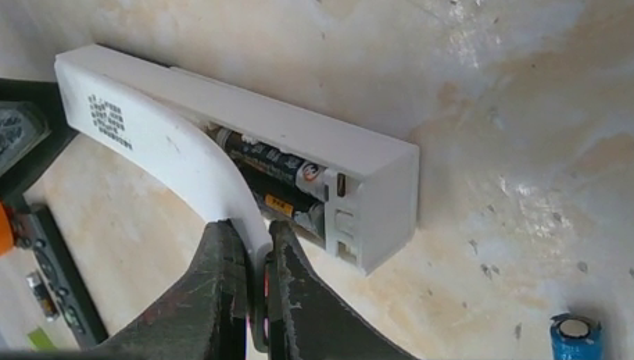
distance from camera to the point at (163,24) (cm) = 20.4
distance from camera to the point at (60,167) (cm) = 33.6
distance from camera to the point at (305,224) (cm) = 15.4
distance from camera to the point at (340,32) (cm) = 15.3
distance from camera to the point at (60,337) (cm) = 51.4
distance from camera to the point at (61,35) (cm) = 26.1
